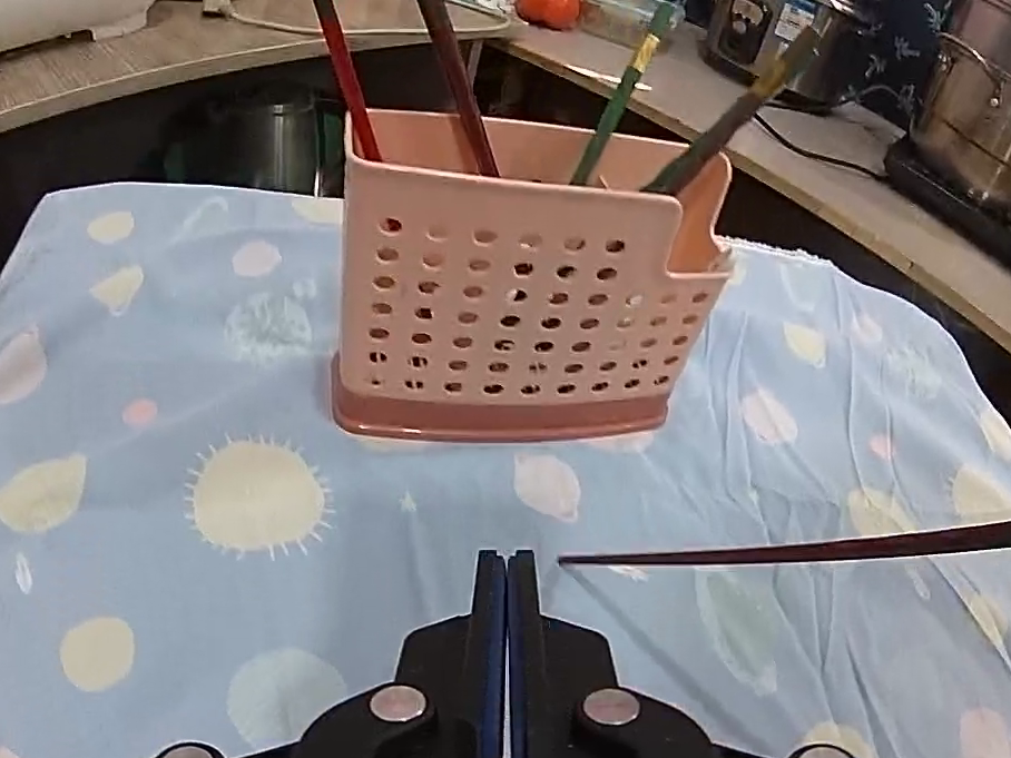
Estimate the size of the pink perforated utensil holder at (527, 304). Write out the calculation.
True size ≈ 15.7 cm
Edges: (523, 439), (544, 125)
Size in the image = √((544 − 523)² + (439 − 125)²) = 315 px
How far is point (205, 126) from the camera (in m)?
0.794
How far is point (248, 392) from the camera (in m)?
0.336
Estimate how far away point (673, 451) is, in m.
0.369
